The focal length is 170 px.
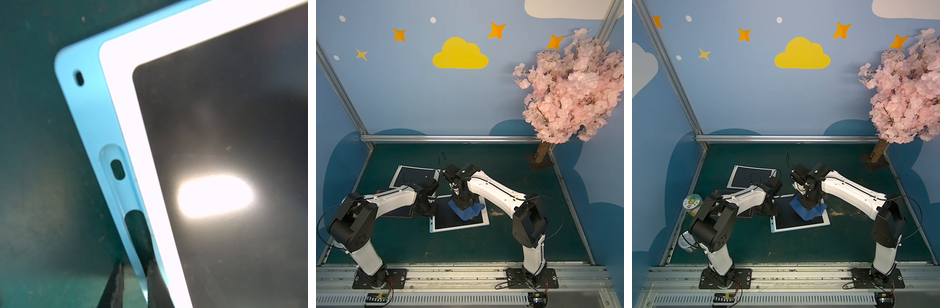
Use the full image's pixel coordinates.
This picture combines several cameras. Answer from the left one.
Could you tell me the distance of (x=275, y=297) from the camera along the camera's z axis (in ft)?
0.35

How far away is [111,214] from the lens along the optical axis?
0.08m

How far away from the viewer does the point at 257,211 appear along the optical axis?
0.09 m

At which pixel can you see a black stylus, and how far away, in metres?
[135,224], 0.081 metres

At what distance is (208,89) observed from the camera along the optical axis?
68 millimetres

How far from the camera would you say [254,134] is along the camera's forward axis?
0.07 metres

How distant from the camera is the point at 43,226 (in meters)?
0.08

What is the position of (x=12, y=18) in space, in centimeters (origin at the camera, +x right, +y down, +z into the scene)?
(-4.6, -4.1, 5.4)

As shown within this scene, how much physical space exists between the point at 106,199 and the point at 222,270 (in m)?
0.07

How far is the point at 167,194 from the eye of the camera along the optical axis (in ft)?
0.26

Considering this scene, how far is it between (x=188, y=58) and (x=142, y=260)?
8.9cm

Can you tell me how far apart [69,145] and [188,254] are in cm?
7.8

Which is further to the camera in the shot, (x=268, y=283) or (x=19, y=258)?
(x=268, y=283)

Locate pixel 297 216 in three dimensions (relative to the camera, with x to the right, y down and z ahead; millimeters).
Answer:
(69, 29, 91)

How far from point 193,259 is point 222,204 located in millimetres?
33

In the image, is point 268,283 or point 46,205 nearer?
point 46,205

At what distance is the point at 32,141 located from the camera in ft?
0.21
